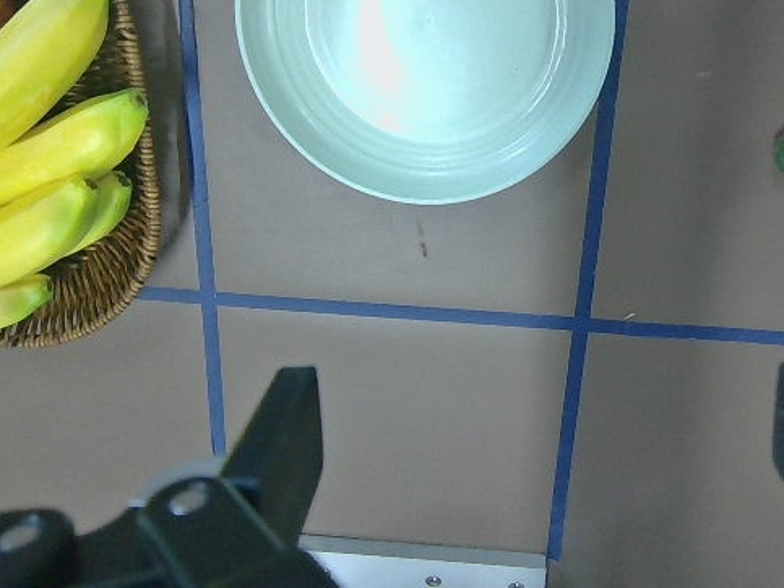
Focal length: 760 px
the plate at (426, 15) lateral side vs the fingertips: left
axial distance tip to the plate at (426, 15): 271 millimetres
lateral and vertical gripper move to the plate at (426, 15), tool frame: 53 millimetres left, 82 millimetres up
